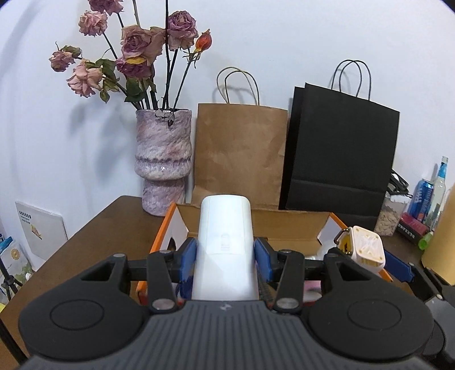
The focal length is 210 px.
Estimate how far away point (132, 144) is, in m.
0.546
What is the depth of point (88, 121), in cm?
53.0
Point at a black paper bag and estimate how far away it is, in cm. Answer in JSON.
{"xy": [341, 139], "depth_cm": 38.9}
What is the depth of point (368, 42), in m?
0.380
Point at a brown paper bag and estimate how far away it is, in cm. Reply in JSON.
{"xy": [241, 140], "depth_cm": 45.8}
